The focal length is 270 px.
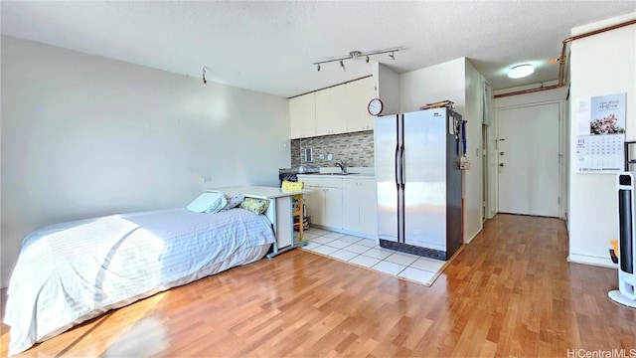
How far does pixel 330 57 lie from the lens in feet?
10.4

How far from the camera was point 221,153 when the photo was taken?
4102mm

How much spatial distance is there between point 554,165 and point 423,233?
3.40 metres

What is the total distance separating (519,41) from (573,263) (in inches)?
93.7

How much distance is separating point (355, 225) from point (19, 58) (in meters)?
4.08

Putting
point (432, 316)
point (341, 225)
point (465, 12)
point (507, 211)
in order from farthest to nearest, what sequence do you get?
point (507, 211) → point (341, 225) → point (465, 12) → point (432, 316)

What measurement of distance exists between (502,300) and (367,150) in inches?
110

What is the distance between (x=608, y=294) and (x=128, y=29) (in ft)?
15.1

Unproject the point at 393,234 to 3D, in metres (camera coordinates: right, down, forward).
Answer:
(0.92, 0.68, 3.30)

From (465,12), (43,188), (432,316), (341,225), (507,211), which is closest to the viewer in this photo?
(432,316)

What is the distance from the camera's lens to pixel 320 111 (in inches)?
180

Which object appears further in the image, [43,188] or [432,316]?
[43,188]

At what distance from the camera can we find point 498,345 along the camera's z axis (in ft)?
5.23

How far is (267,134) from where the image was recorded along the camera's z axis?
477 cm

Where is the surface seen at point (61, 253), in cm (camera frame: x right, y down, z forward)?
(-187, 54, 196)

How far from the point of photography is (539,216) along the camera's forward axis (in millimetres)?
4844

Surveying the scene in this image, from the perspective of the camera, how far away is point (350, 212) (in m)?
3.96

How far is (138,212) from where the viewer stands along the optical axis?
126 inches

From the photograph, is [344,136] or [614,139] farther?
[344,136]

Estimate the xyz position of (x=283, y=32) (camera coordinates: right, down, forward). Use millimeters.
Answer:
(-322, -1377, 2521)

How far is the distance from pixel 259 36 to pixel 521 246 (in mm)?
3867

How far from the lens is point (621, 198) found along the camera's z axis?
6.72 ft

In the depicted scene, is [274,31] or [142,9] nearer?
[142,9]
